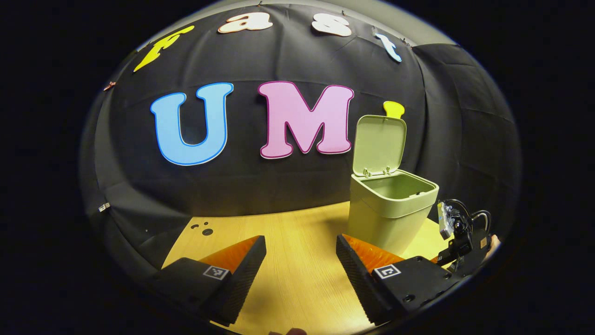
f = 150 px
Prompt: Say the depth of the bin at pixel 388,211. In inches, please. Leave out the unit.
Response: 8.5

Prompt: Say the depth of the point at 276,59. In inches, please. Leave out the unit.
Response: 11.3

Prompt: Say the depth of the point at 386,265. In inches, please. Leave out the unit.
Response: 2.7

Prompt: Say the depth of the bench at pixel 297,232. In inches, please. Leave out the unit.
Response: 18.6

